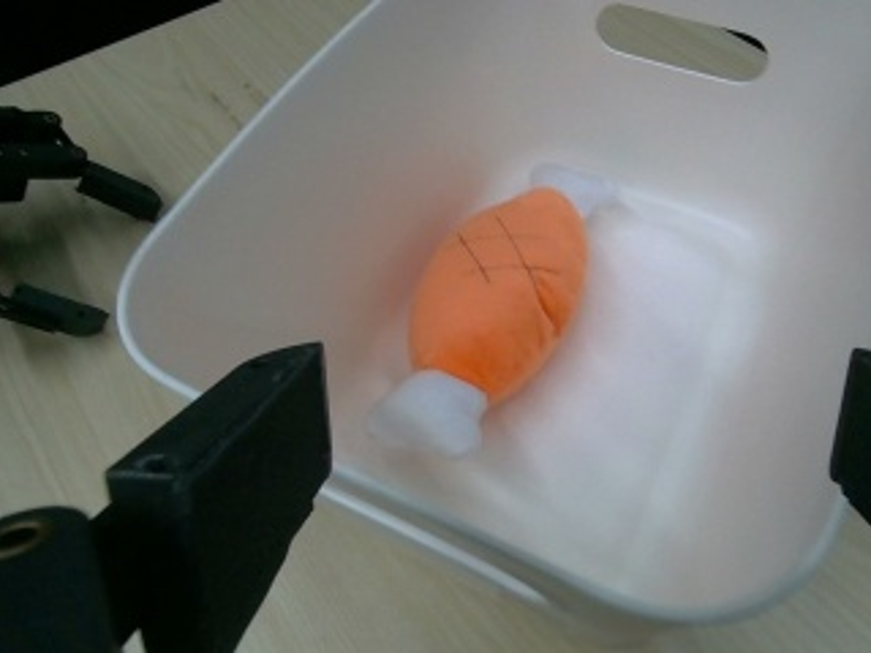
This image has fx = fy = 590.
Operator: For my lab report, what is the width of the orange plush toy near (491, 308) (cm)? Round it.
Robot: 7 cm
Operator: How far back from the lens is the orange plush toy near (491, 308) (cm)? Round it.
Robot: 26 cm
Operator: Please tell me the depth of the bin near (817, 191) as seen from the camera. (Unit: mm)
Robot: 285 mm
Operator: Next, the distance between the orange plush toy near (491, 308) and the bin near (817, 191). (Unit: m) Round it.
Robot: 0.17 m
